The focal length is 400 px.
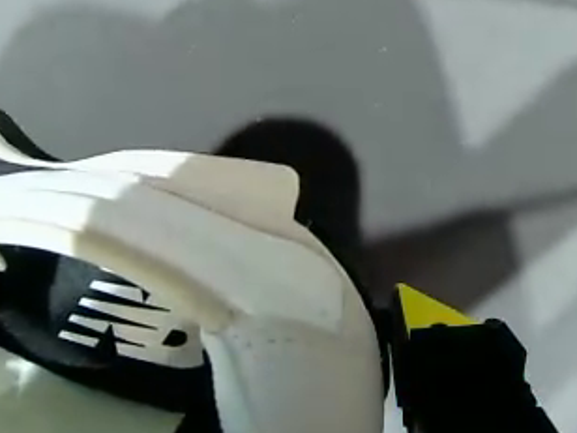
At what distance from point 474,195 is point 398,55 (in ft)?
0.28

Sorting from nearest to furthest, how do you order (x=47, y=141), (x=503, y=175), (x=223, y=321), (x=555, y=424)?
(x=223, y=321) < (x=47, y=141) < (x=503, y=175) < (x=555, y=424)

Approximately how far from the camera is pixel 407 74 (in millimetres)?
176

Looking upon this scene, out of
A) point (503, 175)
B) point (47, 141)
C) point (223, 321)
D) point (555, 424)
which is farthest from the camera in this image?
point (555, 424)

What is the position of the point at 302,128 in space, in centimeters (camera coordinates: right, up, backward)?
(0.6, 4.0, -17.7)

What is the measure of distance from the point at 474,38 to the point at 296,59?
0.312ft

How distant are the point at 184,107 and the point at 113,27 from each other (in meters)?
0.05

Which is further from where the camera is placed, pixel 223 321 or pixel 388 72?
pixel 388 72

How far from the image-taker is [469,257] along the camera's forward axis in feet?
0.66

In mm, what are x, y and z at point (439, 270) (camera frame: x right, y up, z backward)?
(78, -31, -199)

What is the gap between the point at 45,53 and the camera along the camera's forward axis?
158mm

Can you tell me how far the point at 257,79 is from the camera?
0.17 m

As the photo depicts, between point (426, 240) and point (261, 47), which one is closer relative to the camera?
point (261, 47)

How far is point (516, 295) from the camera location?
210 millimetres

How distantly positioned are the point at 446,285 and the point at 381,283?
3.8cm

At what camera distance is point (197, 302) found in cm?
7.9

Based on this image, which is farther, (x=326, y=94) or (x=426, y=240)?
(x=426, y=240)

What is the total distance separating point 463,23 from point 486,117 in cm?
5.2

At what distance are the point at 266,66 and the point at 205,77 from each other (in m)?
0.03

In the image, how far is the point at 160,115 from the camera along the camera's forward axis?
0.17m

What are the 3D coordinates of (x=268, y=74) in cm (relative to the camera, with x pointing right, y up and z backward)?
(-1.0, 6.3, -17.0)

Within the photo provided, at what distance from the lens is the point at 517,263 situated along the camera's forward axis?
0.20 metres

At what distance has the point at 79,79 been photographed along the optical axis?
0.16 metres
